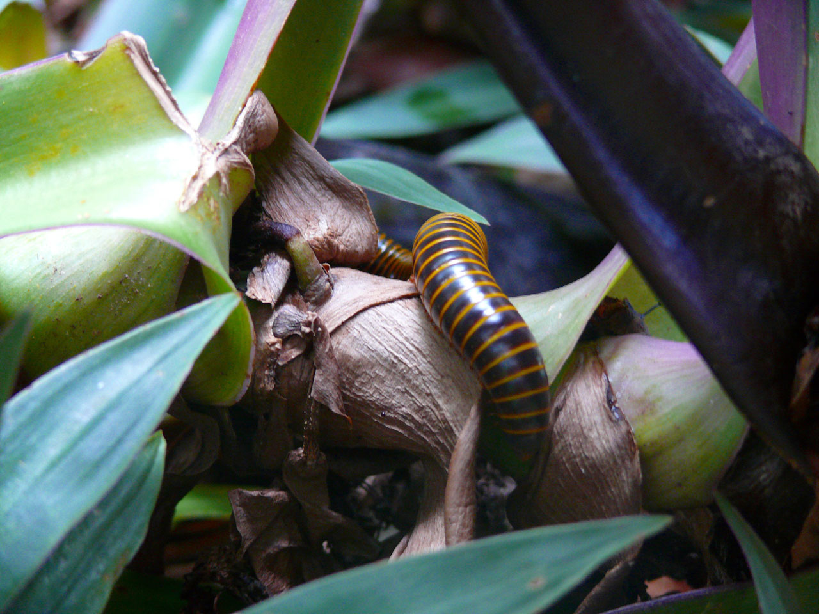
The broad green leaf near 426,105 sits 7 in from the camera.
